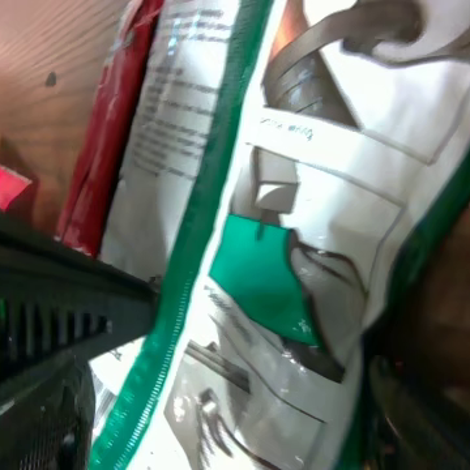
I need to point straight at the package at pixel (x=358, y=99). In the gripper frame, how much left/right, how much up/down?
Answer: 3.1 cm right / 5.9 cm up
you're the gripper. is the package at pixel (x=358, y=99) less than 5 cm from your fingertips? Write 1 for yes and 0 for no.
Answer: 0
